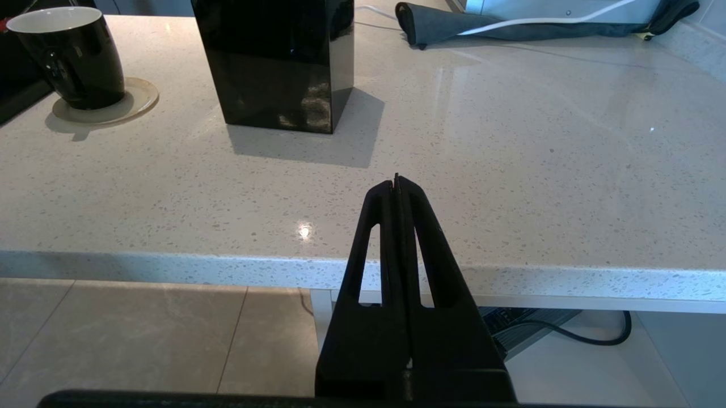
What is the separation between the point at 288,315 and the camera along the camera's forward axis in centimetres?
116.0

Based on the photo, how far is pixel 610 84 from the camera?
0.494 metres

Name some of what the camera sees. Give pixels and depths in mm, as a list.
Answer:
- cup [68,54]: 380 mm

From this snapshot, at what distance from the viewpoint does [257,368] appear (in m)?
1.047

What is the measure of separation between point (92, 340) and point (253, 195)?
1150mm

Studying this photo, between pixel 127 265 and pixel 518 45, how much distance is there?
62.4 centimetres

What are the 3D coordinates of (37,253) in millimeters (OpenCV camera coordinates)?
(-253, 36, 277)

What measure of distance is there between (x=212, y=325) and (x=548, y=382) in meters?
1.016

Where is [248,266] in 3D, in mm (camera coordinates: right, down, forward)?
(-88, 45, 274)

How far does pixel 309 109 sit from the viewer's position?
0.371 metres

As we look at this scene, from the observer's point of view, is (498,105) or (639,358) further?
(639,358)

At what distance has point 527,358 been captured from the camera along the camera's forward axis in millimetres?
1092

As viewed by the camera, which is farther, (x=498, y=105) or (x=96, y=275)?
(x=498, y=105)

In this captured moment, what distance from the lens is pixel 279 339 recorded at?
1106 millimetres

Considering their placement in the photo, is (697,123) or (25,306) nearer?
(697,123)

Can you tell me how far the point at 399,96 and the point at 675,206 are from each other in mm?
302

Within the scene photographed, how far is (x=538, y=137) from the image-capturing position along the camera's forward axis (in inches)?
15.42

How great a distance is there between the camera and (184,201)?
1.034ft
